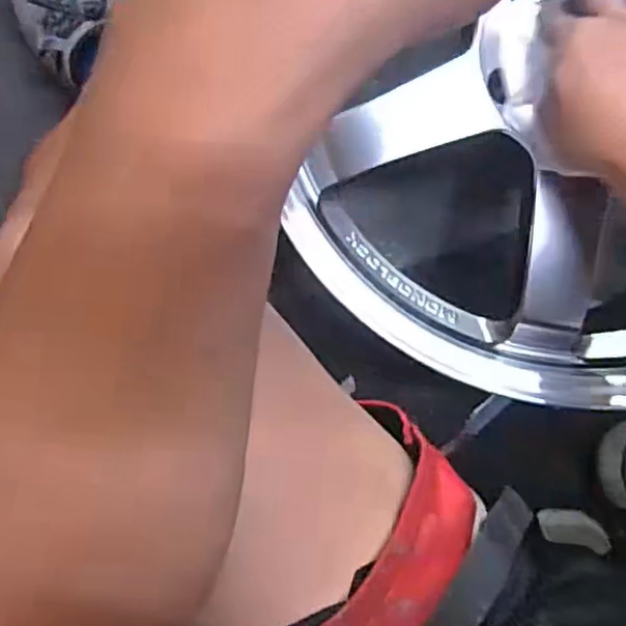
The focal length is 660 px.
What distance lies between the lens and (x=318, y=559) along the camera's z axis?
0.319 meters

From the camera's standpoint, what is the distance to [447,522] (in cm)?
35.8

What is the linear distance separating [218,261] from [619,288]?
640 mm

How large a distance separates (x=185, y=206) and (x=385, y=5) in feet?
0.194

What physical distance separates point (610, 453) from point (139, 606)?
59.3cm

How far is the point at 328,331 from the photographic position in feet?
2.359

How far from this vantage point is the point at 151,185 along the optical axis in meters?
0.137

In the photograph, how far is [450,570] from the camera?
0.342 metres

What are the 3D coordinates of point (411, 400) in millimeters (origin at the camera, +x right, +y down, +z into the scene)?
(105, 88, 726)

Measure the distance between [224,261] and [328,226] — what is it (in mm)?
339

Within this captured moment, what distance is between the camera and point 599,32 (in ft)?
1.311

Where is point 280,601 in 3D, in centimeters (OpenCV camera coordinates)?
(-1.5, 12.6, 30.9)

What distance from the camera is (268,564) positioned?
12.51 inches

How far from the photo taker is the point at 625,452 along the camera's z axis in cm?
67.6

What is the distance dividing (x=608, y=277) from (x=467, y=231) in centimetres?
16.0

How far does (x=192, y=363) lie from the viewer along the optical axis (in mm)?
172

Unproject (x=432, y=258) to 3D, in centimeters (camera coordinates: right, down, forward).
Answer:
(12.3, -6.2, 68.6)
